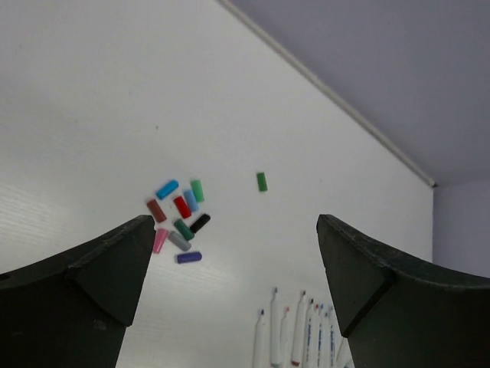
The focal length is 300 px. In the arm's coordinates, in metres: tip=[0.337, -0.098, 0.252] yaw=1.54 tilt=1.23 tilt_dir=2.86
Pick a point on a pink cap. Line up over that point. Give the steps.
Pink cap: pixel (162, 233)
Spot straight below the gripper: (119, 246)
Gap right in the picture: about 0.047 m
Gap up in the picture: about 0.017 m
Picture right, in the arm's axes = (cos(yaw), sin(yaw)) = (cos(1.54), sin(1.54)) = (0.031, 1.000)
Picture up, in the arm's axes = (-sin(yaw), cos(yaw)) = (-1.000, 0.031)
Move = gap right * picture right + gap up * picture up = 0.047 * (0.031, 1.000) + 0.017 * (-1.000, 0.031) = (-0.016, 0.048) m
Target = tip + move = (0.337, -0.098) + (-0.016, 0.048) = (0.321, -0.050) m
Distance to move = sqrt((-0.016)^2 + 0.048^2) = 0.051 m
Lined up to begin with (within 0.02 m)? 0.051 >= 0.02, so no
